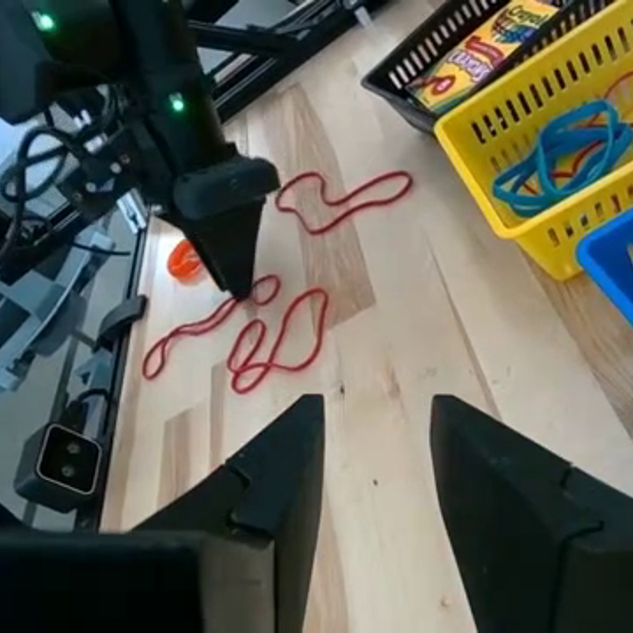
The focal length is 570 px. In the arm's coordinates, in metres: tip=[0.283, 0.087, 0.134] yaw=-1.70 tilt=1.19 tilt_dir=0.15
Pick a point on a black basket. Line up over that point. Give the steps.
Black basket: at (438, 34)
Going straight down, the gripper lands at: (595, 611)
Gap right in the picture ≈ 0.019 m (measured parallel to the ground, though from here the point appears left of the landing spot)
Gap up in the picture ≈ 0.366 m
Picture right, in the arm's axes = (cos(yaw), sin(yaw)) = (cos(-1.70), sin(-1.70)) = (-0.129, -0.992)
Picture up, in the arm's axes = (-sin(yaw), cos(yaw)) = (0.992, -0.129)
Move = gap right × picture right + gap up × picture up = 0.019 × (-0.129, -0.992) + 0.366 × (0.992, -0.129) = (0.361, -0.066) m
New position = tip + move = (0.283, 0.087) + (0.361, -0.066) = (0.644, 0.021) m
Length of the move = √(0.361² + (-0.066)²) = 0.367 m
Lined up to begin with (within 0.02 m)? 0.367 ≥ 0.02, so no
